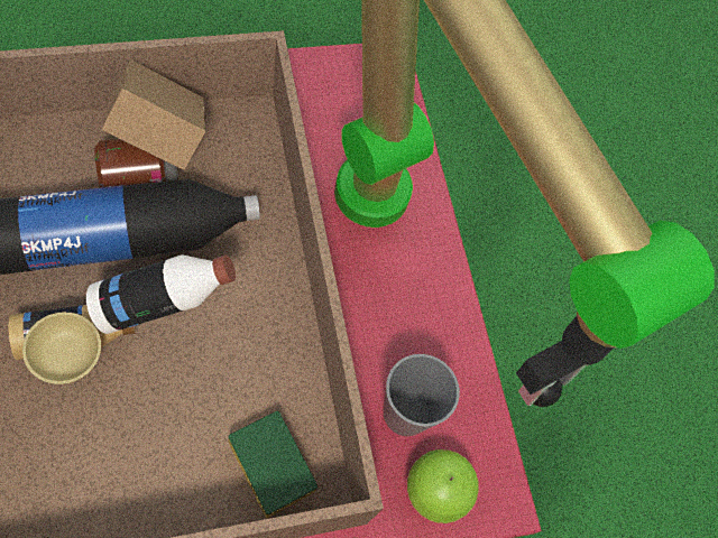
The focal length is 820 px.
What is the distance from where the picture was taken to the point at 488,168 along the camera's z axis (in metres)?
2.131

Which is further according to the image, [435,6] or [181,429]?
[181,429]

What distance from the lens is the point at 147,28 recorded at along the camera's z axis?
2172mm

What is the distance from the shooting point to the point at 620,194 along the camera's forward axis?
0.662 meters

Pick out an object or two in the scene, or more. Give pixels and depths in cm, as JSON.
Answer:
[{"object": "bottle", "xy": [114, 223], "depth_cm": 94.2}, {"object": "cup", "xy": [419, 395], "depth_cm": 98.9}, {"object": "sponge", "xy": [272, 464], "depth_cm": 90.5}]

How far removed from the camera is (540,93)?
2.204ft

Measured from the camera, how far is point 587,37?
236.5cm

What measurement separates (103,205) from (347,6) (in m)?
1.527

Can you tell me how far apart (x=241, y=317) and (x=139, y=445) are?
0.624ft

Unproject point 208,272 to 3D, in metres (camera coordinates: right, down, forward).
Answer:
(-0.160, 0.004, 0.875)

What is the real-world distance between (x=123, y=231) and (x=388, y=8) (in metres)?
0.392

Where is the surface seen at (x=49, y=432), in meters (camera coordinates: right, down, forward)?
(-0.344, 0.182, 0.917)

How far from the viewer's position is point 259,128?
1119 mm

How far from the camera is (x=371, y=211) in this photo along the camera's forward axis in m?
1.052

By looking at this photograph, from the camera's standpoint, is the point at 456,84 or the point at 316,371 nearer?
the point at 316,371

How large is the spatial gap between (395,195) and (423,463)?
351 mm

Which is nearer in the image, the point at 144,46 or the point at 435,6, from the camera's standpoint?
the point at 435,6

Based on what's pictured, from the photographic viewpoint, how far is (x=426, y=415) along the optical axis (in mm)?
982
